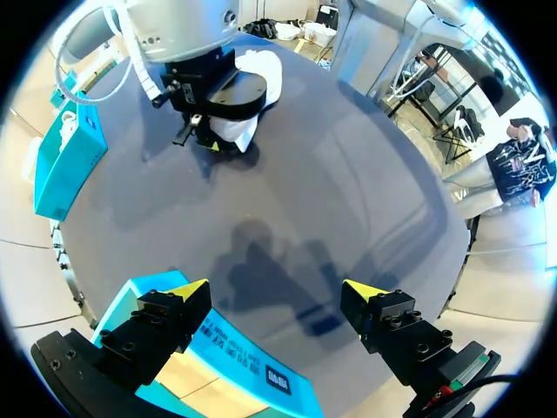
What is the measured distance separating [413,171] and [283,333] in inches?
19.40

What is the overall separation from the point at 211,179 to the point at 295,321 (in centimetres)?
31.1

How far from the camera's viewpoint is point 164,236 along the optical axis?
1.004 ft

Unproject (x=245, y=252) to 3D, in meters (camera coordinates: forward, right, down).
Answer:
(0.315, -0.054, 0.068)

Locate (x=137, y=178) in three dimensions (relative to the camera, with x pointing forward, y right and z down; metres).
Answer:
(0.322, -0.311, -0.077)

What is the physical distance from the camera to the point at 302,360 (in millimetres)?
280

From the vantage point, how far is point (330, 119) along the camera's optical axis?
0.38 meters

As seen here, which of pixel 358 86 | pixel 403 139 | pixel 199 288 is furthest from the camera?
pixel 358 86

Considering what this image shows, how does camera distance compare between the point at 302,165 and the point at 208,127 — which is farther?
the point at 302,165

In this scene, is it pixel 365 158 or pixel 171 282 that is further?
pixel 365 158

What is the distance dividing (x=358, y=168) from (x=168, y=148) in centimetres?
42.0

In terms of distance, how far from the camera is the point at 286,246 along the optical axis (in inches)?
12.69

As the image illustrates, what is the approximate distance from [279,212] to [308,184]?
7.8 cm

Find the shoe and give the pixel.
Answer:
(271,77)

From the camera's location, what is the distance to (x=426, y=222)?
1.173 ft

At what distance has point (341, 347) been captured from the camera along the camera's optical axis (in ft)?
0.95

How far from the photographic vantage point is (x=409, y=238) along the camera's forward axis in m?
0.35

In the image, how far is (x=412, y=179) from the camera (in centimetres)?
37.5
